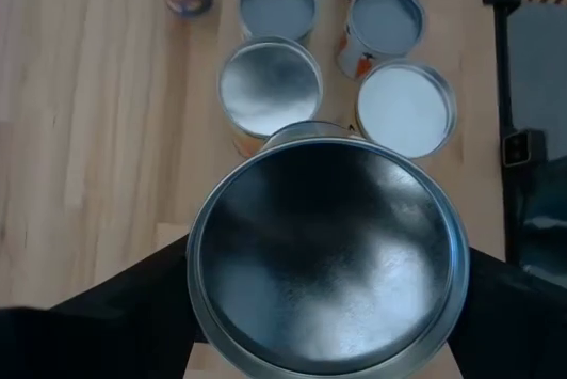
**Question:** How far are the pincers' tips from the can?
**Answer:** 2.3 cm.

